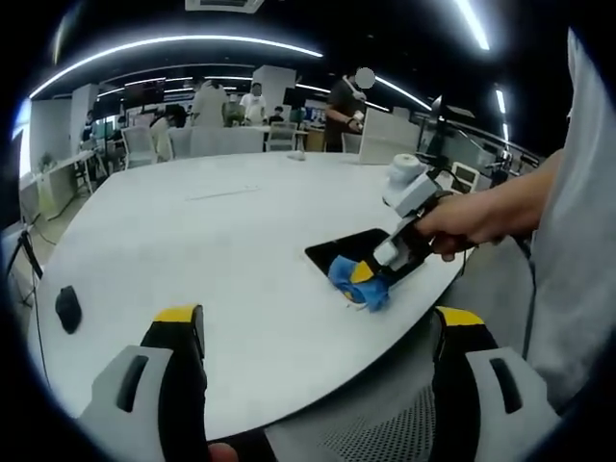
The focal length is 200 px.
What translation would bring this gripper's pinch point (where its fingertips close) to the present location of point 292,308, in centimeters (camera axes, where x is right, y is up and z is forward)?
(-3.3, -6.4, 16.2)

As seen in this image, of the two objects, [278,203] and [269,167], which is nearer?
[278,203]

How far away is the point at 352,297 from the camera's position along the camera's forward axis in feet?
1.011

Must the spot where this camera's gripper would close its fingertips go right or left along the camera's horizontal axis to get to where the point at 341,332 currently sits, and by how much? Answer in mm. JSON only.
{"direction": "right", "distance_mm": 37}

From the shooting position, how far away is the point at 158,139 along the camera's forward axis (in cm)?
140.2

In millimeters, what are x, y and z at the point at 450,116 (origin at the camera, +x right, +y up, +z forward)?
(4040, 3429, 4410)

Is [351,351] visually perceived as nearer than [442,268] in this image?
Yes

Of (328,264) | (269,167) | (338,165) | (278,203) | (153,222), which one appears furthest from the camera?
(338,165)

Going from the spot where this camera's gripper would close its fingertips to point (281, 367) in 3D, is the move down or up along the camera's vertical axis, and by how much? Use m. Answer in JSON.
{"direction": "down", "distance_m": 0.113}

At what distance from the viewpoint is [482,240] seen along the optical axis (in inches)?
7.61

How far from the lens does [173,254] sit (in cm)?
33.9

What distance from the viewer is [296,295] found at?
1.011 feet

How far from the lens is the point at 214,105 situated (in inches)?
72.44

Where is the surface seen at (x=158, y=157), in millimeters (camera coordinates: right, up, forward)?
(-1588, 742, 1493)

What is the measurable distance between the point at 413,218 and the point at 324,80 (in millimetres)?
6264

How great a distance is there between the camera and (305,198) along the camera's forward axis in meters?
0.648

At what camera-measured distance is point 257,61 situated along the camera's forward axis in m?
3.860

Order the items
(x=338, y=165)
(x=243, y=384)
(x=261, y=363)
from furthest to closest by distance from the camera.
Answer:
(x=338, y=165), (x=261, y=363), (x=243, y=384)

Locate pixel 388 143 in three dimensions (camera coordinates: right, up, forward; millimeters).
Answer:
(501, 607, 1267)

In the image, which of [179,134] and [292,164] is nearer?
[292,164]

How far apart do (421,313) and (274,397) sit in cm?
26.2

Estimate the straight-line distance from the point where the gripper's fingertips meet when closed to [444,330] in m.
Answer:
0.081

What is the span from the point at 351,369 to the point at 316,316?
9.6cm

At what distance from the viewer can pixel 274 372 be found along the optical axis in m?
0.196

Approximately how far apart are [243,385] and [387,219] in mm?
554

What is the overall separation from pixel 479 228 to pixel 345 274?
0.212m

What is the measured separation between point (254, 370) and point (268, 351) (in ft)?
0.104
